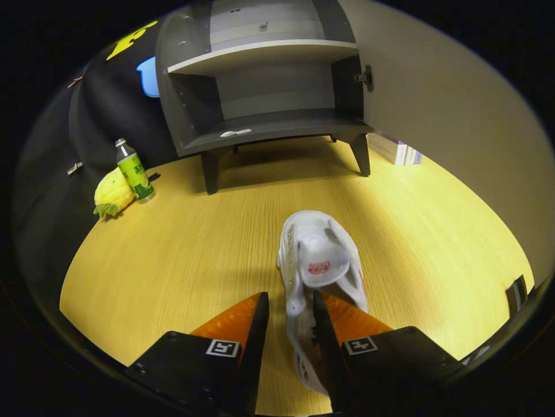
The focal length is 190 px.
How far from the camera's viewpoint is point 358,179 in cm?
35.1

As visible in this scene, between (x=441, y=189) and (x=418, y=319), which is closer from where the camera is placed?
(x=418, y=319)

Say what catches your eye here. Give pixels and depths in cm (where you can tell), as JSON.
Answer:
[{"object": "green-labelled bottle", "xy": [134, 171], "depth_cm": 37.3}, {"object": "white sneaker", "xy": [321, 254]}, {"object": "wooden floor", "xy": [176, 261], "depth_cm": 24.5}, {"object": "yellow pineapple toy", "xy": [112, 193]}, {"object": "grey shoe cabinet", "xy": [262, 125], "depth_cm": 31.8}]

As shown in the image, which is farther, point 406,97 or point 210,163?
point 210,163

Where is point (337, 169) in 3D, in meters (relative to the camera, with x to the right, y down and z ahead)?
(0.132, -0.098, 0.395)

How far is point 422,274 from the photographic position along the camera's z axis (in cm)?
16.6

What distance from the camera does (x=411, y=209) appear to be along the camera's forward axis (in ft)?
0.850

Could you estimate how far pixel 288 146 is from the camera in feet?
1.848

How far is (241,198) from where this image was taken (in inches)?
13.91

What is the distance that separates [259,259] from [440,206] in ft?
1.085

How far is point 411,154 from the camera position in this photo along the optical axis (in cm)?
35.2

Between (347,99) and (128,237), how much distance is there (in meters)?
0.607

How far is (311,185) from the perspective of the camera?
35.8 centimetres

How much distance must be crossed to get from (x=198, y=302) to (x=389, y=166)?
478 mm

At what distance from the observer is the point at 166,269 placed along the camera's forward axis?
0.770ft

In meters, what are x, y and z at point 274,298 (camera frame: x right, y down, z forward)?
(-0.005, 0.111, 0.184)

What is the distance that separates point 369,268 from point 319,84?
53.4 centimetres

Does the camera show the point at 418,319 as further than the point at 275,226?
No
